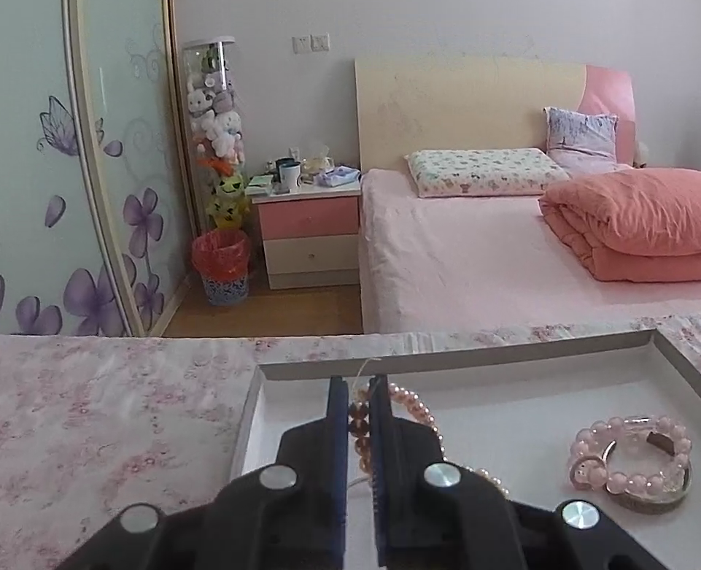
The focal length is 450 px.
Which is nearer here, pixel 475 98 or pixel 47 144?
pixel 47 144

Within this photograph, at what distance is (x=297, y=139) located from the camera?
6.993 ft

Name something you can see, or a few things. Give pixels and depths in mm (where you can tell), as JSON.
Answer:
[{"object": "clear bangle", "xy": [654, 501]}, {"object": "pink bead bracelet", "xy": [629, 453]}, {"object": "bed", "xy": [468, 269], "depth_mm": 1199}]

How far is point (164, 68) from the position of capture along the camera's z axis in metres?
1.83

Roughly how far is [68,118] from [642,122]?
2770mm

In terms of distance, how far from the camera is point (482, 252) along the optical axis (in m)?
1.28

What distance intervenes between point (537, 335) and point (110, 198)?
1.51 metres

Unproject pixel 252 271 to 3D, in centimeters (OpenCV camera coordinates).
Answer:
(-47.8, -6.7, 215.9)

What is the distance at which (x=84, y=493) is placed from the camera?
0.791 feet

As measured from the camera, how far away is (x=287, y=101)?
2048 mm

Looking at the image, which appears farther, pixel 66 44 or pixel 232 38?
pixel 232 38

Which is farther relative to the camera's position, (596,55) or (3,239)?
(596,55)

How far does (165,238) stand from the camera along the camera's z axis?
75.60 inches

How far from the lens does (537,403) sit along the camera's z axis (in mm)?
302

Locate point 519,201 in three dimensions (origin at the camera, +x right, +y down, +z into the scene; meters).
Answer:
(0.666, -0.327, 1.661)

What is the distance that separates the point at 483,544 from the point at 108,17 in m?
1.85

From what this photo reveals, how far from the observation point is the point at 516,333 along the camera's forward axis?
39.1 centimetres

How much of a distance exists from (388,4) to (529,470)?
7.082 feet
